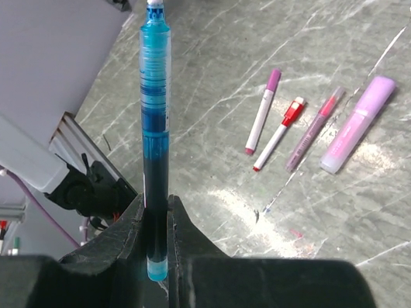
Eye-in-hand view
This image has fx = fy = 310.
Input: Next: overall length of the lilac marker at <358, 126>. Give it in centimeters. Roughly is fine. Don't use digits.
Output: Twelve centimetres
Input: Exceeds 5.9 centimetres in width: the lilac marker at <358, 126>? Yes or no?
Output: No
